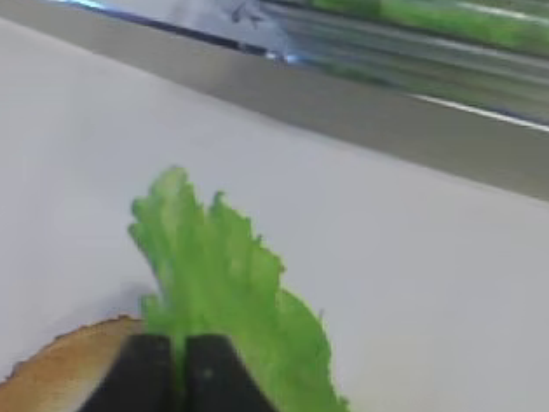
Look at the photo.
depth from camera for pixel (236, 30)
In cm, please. The depth is 23.6 centimeters.
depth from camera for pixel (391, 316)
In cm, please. The depth is 22.6 centimeters.
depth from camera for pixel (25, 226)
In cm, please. The depth is 25.9 centimeters.
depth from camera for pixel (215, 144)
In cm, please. The depth is 25.5 centimeters.
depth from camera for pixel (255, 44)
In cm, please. The depth is 23.7 centimeters.
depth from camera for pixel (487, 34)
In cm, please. The depth is 19.3 centimeters.
